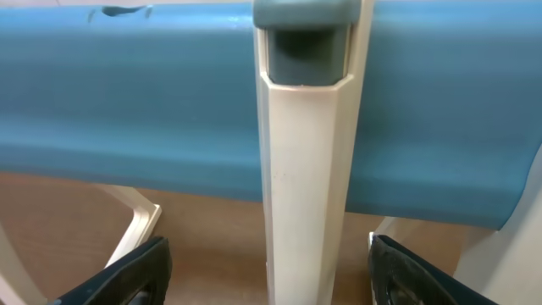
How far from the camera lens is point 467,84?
0.079 metres

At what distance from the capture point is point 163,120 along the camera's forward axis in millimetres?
110

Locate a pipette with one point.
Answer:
(302, 169)

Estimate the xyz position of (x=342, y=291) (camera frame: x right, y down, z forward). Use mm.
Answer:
(76, 142, 288)

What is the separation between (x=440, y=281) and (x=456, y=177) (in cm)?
4.6

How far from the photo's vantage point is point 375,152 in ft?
0.320

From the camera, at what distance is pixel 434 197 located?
101 millimetres

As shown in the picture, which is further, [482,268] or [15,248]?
[15,248]

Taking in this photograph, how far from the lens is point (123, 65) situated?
9.8 centimetres

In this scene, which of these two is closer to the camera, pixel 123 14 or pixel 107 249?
pixel 123 14

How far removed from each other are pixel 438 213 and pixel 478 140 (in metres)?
0.031

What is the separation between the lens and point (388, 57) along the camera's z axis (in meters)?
0.080

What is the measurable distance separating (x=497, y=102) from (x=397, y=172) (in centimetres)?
3.5

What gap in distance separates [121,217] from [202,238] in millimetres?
124

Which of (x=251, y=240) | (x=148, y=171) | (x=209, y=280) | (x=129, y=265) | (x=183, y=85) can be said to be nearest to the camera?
(x=129, y=265)

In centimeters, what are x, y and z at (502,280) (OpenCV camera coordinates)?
(8.2, 4.4, 9.7)

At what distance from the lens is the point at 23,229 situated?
14.76 inches

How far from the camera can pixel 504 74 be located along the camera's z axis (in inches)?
2.97
